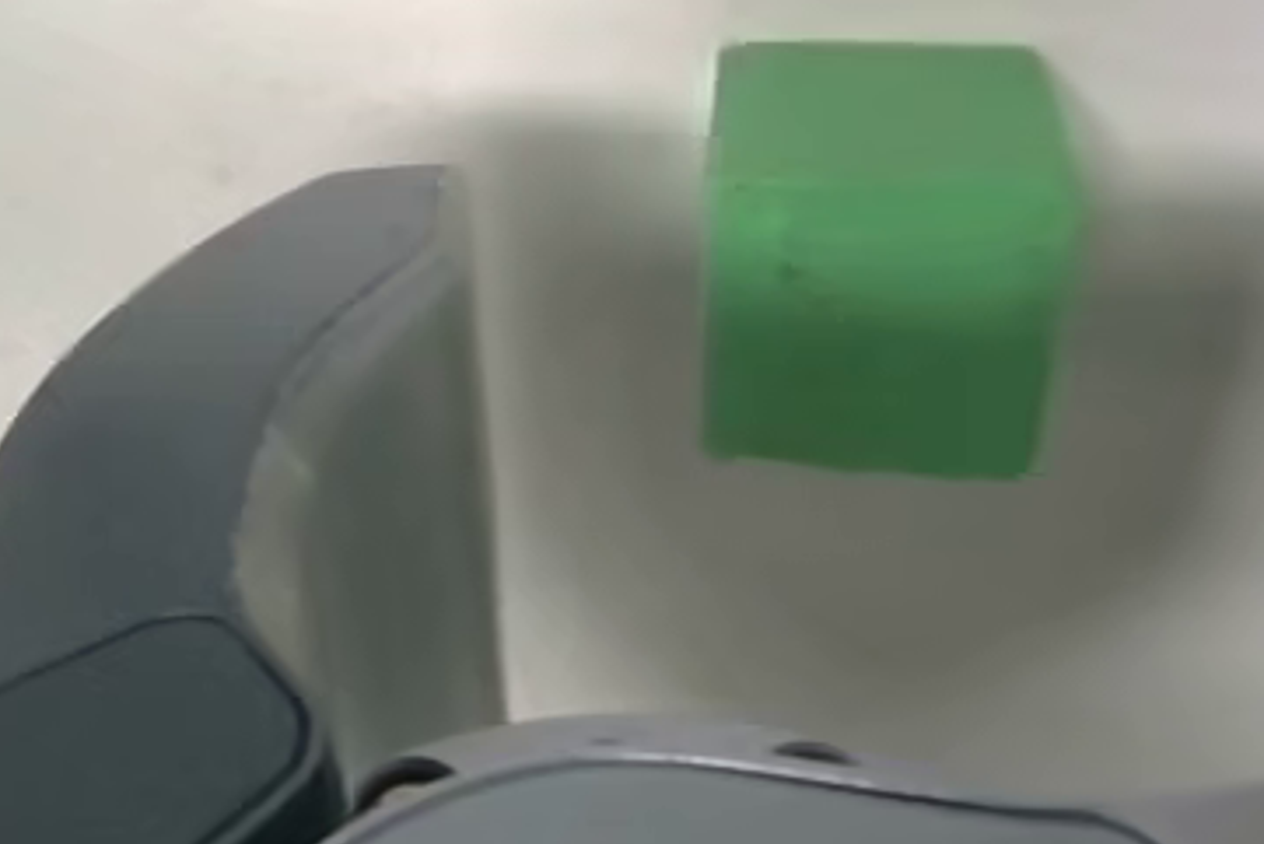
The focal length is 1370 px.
How about the cube, does it exceed 3 inches across?
Answer:
no
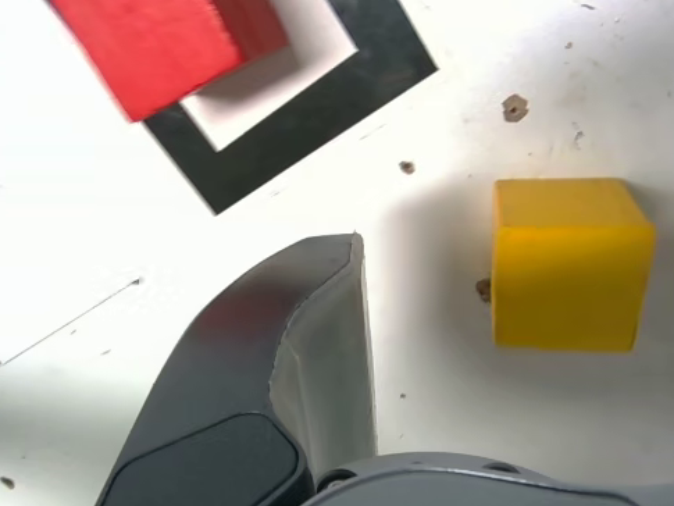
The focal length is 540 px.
How about the yellow cube, does it exceed 3 inches across?
Answer:
no
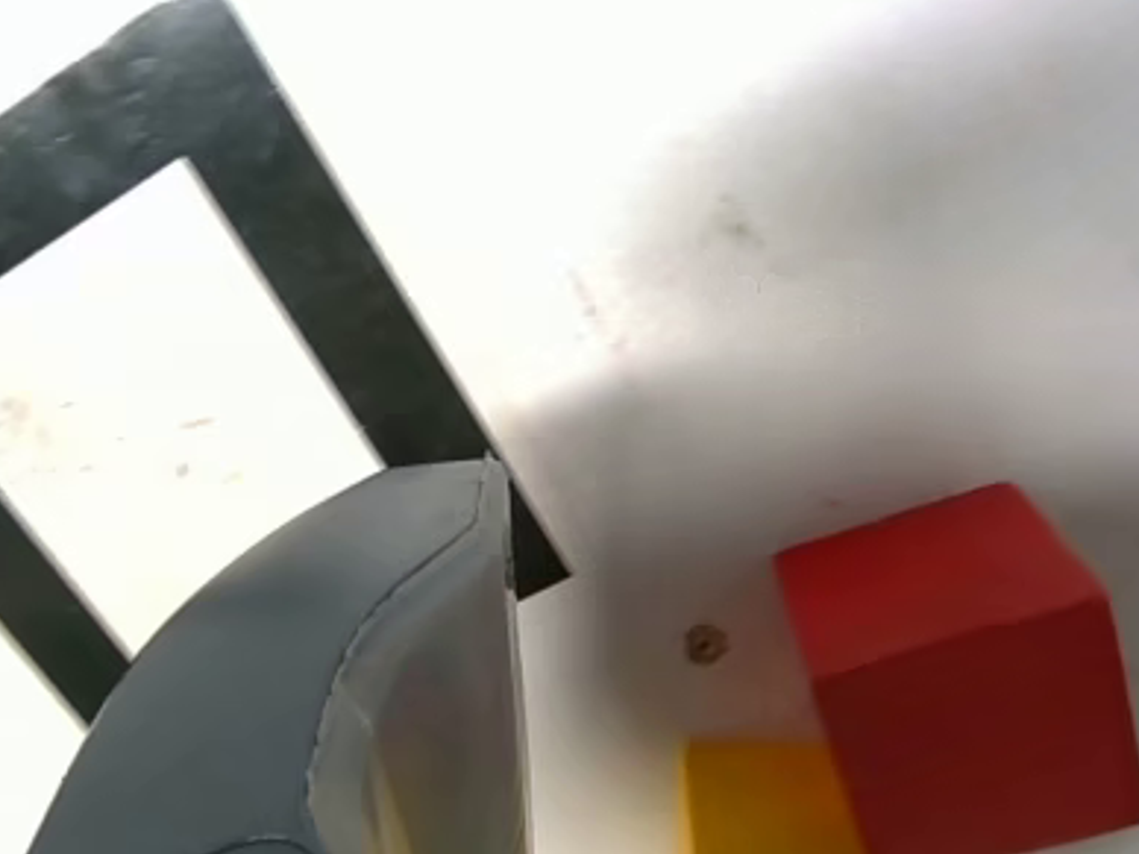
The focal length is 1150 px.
How about the red cube, does it exceed 2 inches across?
Answer:
no
